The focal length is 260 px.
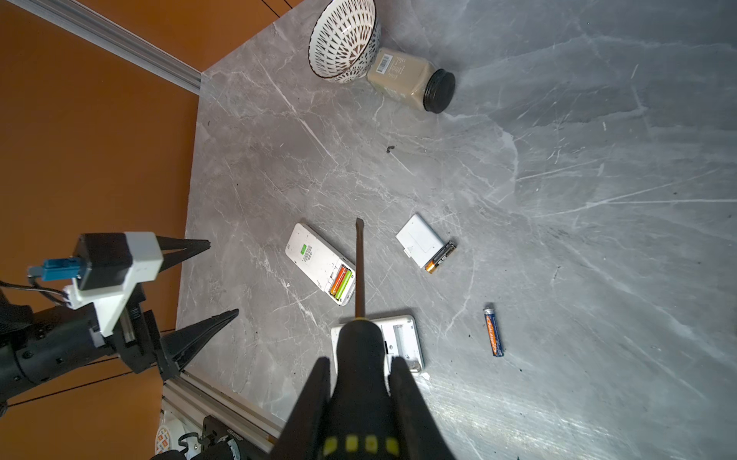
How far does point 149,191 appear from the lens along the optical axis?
0.63 meters

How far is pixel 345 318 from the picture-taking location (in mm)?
367

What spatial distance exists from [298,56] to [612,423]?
2.017 ft

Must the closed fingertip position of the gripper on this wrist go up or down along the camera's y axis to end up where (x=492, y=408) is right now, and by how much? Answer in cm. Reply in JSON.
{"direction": "down", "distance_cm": 12.3}

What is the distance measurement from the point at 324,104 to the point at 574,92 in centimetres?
33.3

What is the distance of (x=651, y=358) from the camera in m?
0.20

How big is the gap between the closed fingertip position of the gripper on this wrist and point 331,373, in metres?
0.30

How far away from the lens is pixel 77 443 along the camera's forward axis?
53.1 cm

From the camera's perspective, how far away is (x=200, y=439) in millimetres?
503

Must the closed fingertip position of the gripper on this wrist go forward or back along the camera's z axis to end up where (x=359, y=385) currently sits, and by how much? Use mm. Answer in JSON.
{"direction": "back", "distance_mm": 21}

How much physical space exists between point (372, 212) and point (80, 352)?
319 mm

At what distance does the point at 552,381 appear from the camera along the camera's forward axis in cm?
23.4

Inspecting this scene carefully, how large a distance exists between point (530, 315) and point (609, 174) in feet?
0.45

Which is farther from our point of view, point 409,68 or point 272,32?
point 272,32

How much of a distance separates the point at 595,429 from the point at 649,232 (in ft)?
0.52

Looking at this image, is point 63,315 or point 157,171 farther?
point 157,171

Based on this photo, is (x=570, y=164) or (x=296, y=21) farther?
(x=296, y=21)

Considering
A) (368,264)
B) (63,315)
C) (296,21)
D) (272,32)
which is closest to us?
(63,315)

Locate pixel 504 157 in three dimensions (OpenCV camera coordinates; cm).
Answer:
(15.4, -6.5, 27.6)

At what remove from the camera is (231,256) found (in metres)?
0.54

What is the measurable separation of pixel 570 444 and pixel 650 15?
0.35 meters

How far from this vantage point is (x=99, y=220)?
557 mm

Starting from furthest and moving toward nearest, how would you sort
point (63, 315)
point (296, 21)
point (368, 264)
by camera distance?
1. point (296, 21)
2. point (368, 264)
3. point (63, 315)

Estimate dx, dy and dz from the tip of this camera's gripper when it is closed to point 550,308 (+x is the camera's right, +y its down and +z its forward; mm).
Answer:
(178, 24, 146)

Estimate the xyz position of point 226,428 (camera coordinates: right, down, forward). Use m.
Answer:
(-0.247, 0.357, 0.478)

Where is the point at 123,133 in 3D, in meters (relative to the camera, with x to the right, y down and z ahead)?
(-0.541, -0.191, 0.591)

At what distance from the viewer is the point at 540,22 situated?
0.888ft
